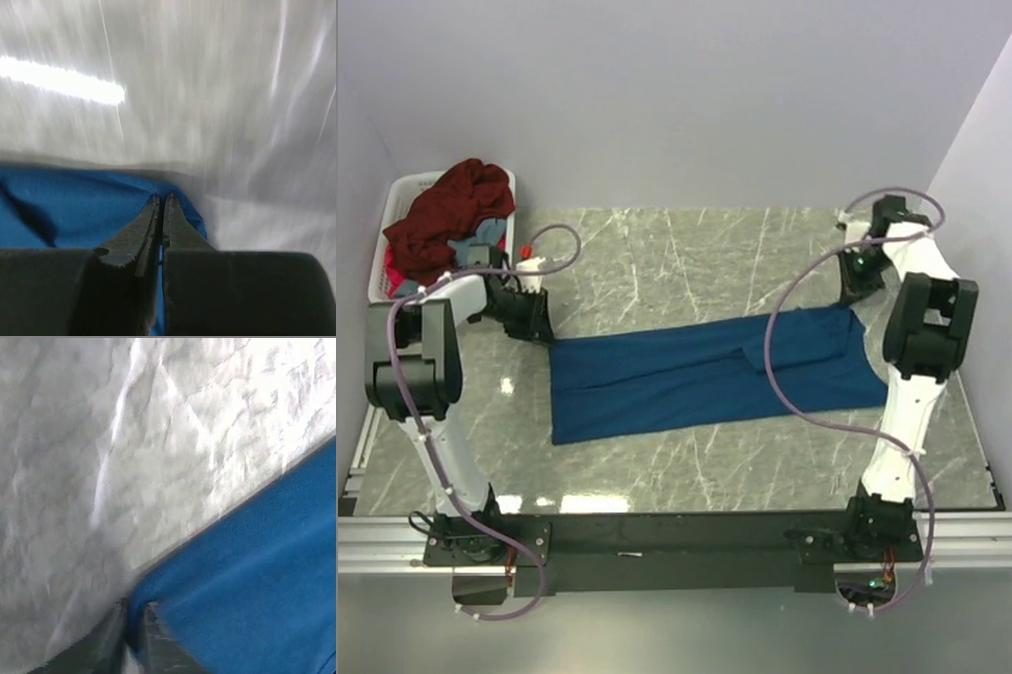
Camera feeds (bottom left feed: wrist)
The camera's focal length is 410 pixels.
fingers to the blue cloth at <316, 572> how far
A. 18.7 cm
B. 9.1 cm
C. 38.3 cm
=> B
